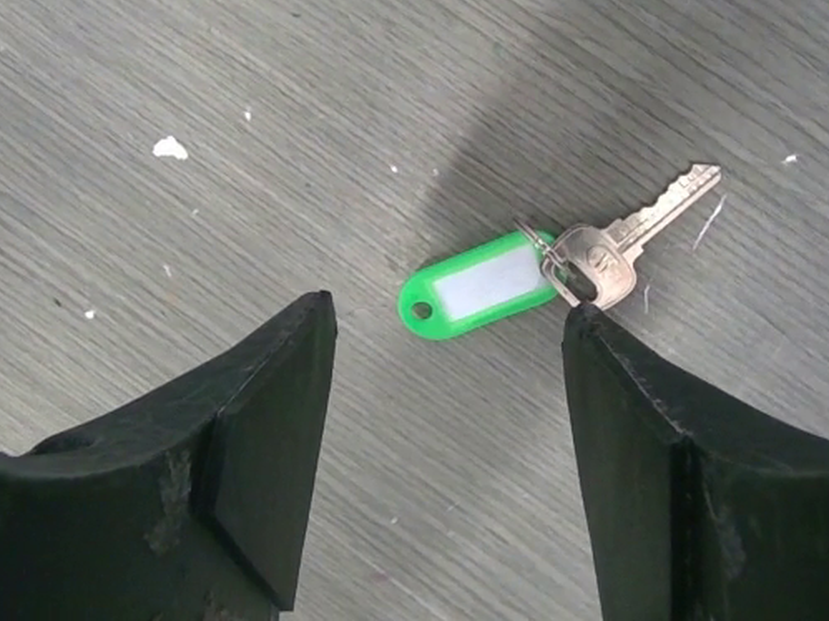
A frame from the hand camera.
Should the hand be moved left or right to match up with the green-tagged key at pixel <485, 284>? right
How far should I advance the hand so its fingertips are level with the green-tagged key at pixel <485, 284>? 3.3 centimeters
